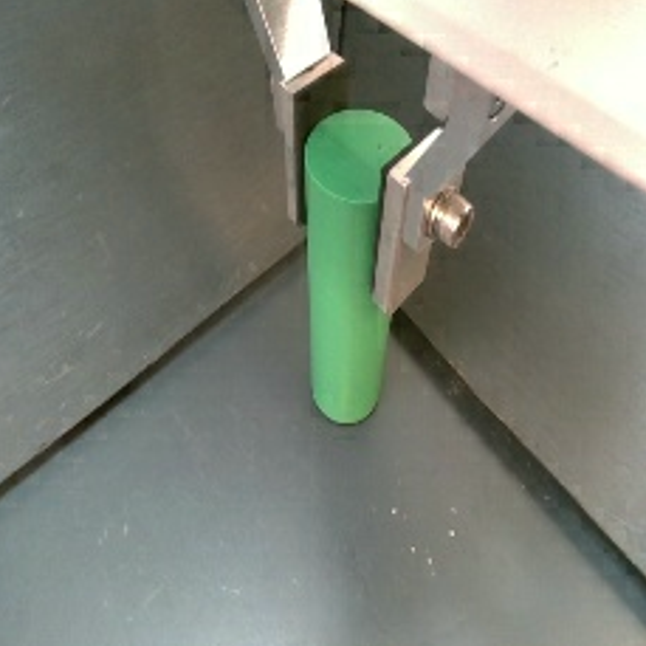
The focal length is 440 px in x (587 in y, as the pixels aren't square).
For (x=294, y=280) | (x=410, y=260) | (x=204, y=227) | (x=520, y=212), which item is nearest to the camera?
(x=410, y=260)

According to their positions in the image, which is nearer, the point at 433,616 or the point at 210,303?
the point at 433,616

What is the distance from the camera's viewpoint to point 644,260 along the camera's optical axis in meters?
0.17

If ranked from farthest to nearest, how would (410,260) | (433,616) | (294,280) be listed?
(294,280) > (433,616) > (410,260)

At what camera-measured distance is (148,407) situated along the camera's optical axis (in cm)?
20.9

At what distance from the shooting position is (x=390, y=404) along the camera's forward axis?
209 mm

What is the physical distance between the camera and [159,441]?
202 mm

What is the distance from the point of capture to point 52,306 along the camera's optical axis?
190 millimetres

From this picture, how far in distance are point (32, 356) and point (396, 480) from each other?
0.16 meters

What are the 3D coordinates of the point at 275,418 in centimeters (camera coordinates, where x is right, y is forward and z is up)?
(-2.2, 20.6, -3.4)

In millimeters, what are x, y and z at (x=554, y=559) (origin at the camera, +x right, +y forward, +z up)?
(94, 176, -72)

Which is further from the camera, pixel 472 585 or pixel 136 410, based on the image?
pixel 136 410

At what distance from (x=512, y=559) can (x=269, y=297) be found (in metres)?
0.15

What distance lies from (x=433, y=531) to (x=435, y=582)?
15 mm

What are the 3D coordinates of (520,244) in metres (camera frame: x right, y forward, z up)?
(0.085, 0.190, 0.026)

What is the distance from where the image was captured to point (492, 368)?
0.19m

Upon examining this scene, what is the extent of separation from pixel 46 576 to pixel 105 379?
0.06 m

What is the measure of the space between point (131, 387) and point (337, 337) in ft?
0.36

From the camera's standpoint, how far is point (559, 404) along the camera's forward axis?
0.18m

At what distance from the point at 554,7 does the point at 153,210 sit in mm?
182

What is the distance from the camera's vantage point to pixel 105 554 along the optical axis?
179mm

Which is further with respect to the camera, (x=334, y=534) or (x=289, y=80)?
(x=334, y=534)

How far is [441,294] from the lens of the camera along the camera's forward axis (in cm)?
20.8
